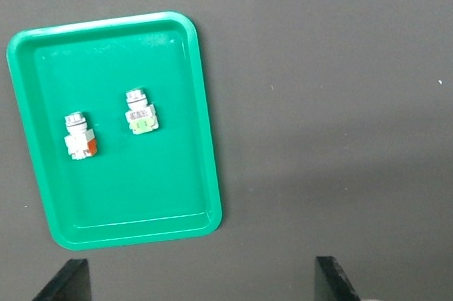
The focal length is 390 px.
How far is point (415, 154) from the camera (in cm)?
59.7
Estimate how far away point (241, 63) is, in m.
0.56
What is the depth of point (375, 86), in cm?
57.3
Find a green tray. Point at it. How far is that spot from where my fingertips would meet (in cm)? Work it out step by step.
Where the fingertips would meet: at (204, 283), depth ≈ 16.4 cm
Green tray: at (147, 188), depth ≈ 60.6 cm
Forward = object depth − fingertip depth = 60.6 − 16.4 = 44.2 cm
Right of the fingertips ≈ -11.7 cm
Down from the fingertips ≈ 1.8 cm
Straight-line distance = √(forward² + right² + down²) = √(44.2² + (-11.7)² + 1.8²) = 45.8 cm
